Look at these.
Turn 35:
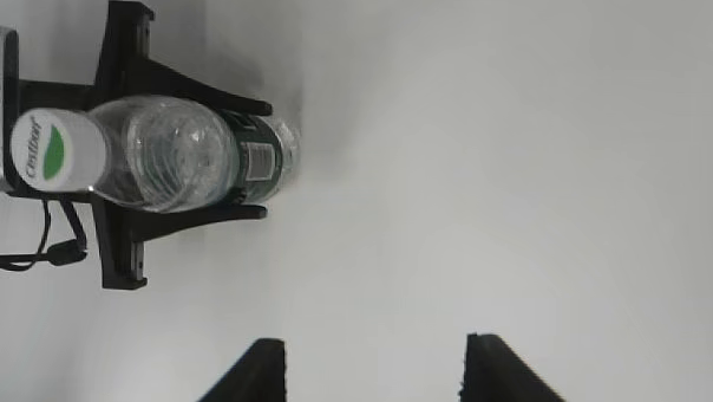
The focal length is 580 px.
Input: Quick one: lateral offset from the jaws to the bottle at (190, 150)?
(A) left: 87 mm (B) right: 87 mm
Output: (A) left: 87 mm
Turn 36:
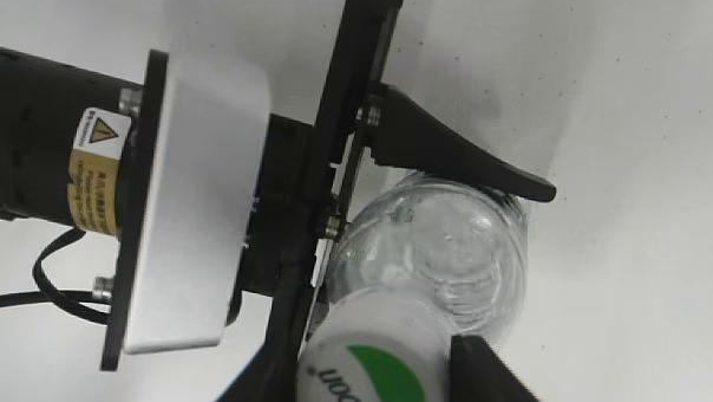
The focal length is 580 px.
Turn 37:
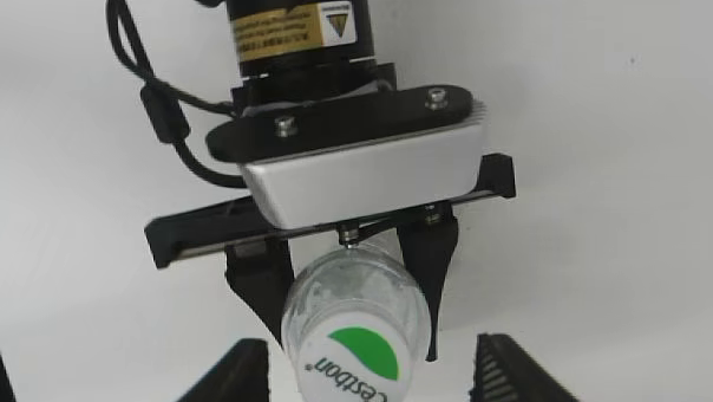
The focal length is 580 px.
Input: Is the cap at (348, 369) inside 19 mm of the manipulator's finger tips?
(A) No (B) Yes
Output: (A) No
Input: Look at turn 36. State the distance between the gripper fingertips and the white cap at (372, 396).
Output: 7 mm
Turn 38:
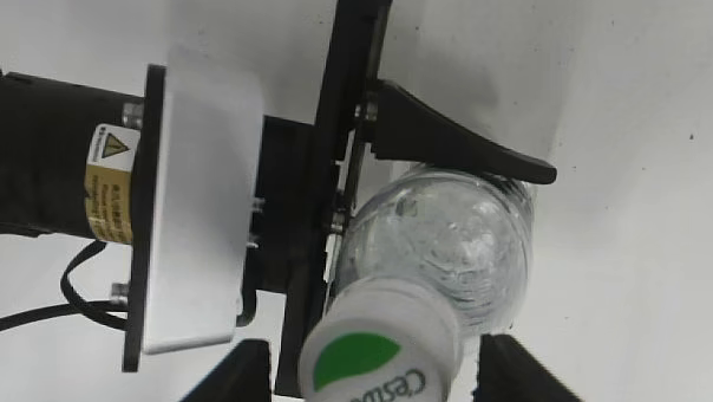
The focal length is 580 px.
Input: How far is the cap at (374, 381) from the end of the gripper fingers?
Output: 1 mm
